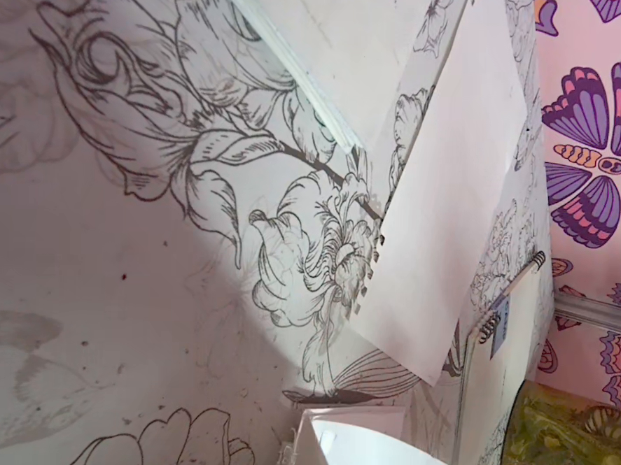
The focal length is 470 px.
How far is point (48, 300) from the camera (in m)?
0.119
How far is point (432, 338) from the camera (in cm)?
35.1
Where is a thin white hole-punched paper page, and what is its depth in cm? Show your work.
Position in the image: (440, 215)
Endpoints: (391, 356), (507, 24)
Span in the image = √((507 − 391)² + (356 − 24)²) = 352 px
Actual span ≈ 25.1 cm
Depth = focal length × actual span / span in the image = 470 × 25.1 / 352 = 33.5 cm
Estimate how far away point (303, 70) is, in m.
0.174
